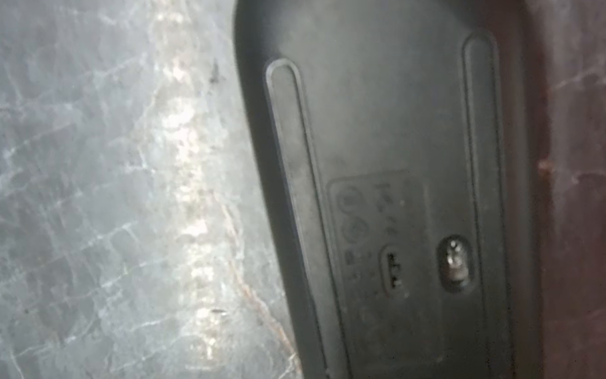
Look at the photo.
**what depth is the spot at (353, 202) at
A. 29.9 cm
B. 57.6 cm
C. 15.5 cm
D. 8.1 cm**
D. 8.1 cm

**How far into the scene is the spot at (33, 363), counting from the camera?
A. 24.1 cm
B. 12.8 cm
C. 3.6 cm
D. 6.8 cm**
B. 12.8 cm

**How far apart, point to point, are the spot at (353, 202) and the spot at (483, 223)?
A. 1.1 cm
B. 2.4 cm**
B. 2.4 cm

**What's the spatial distance between the spot at (301, 301) and the spot at (33, 363)?
A. 11.2 cm
B. 7.7 cm**
B. 7.7 cm

**the depth at the spot at (301, 301)?
A. 8.9 cm
B. 4.3 cm**
A. 8.9 cm

**does the camera sit more than 30 cm from the spot at (47, 61)
A. Yes
B. No**
B. No

**The spot at (370, 177) is how far from the spot at (47, 61)?
A. 7.6 cm
B. 13.8 cm
C. 2.3 cm
D. 4.1 cm**
A. 7.6 cm

